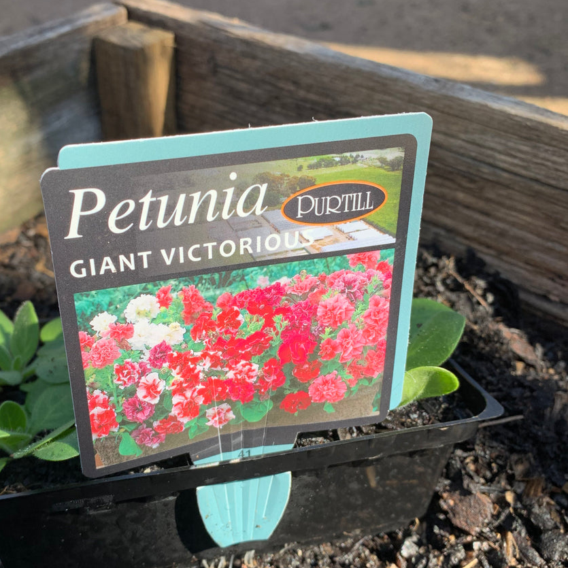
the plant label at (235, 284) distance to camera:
23.6 cm
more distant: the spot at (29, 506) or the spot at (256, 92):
The spot at (256, 92)
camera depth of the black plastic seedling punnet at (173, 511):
26.7 cm
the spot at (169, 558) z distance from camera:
27.8 cm
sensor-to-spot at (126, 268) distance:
22.7 cm
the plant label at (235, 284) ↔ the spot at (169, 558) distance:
8.3 cm
